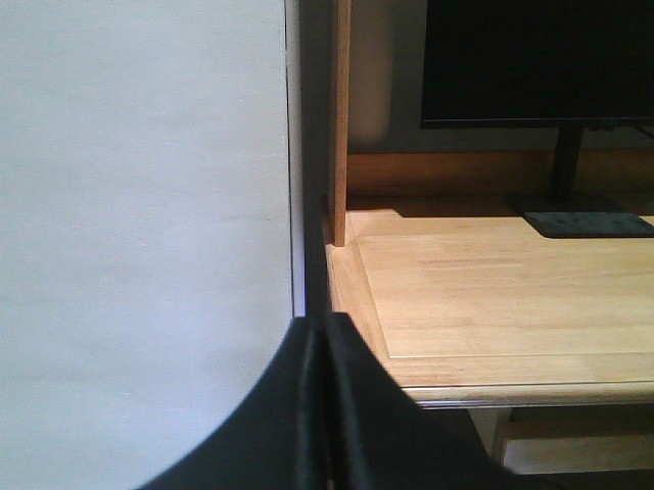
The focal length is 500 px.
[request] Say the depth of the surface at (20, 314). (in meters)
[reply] I'd estimate 0.747 meters.
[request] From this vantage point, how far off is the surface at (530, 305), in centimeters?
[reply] Close to 57.4 centimeters.
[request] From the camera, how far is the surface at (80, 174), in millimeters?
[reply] The surface at (80, 174) sits about 671 millimeters away.
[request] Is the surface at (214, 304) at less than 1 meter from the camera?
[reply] Yes
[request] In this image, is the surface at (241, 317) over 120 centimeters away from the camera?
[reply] No
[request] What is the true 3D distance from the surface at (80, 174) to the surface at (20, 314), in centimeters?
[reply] Somewhere around 24.5 centimeters.
